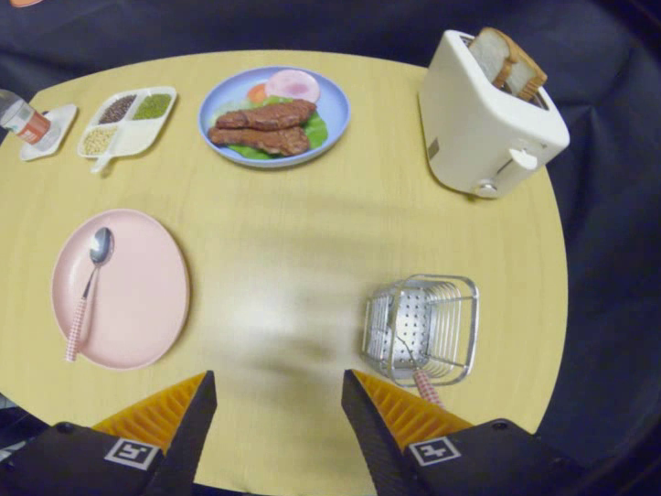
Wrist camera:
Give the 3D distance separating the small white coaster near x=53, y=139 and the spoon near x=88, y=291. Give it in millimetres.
364
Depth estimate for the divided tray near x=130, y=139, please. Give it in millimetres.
333
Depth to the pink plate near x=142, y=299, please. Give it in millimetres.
289
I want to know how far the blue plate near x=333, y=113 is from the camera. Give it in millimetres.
375
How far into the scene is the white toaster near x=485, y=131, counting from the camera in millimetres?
243
